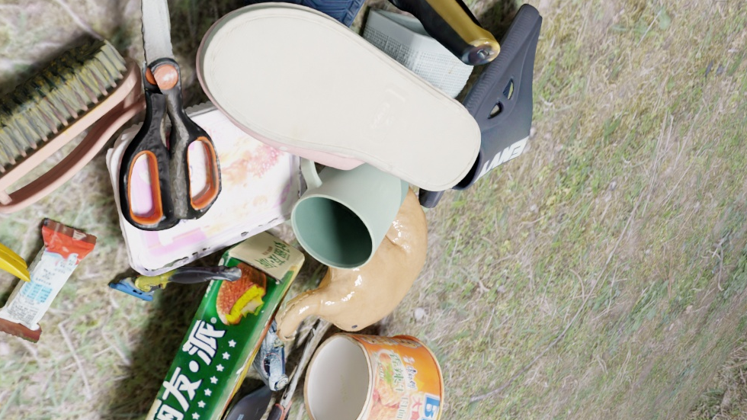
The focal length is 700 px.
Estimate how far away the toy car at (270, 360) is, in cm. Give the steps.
Opposite edges: (272, 321), (278, 391)
Physical size ~ 7.7 cm
Size in pixels = sqrt((278 - 272)**2 + (391 - 321)**2) = 70 px
Depth = focal length * physical size / size in pixels = 700 * 7.7 / 70 = 77.0 cm
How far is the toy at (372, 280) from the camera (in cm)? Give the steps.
Opposite edges: (282, 339), (422, 208)
Physical size ~ 20.5 cm
Size in pixels = sqrt((422 - 282)**2 + (339 - 208)**2) = 192 px
Depth = focal length * physical size / size in pixels = 700 * 20.5 / 192 = 74.7 cm
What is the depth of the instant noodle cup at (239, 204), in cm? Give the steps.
Opposite edges: (118, 218), (299, 159)
Physical size ~ 16.7 cm
Size in pixels = sqrt((299 - 118)**2 + (218 - 159)**2) = 190 px
Depth = focal length * physical size / size in pixels = 700 * 16.7 / 190 = 61.5 cm
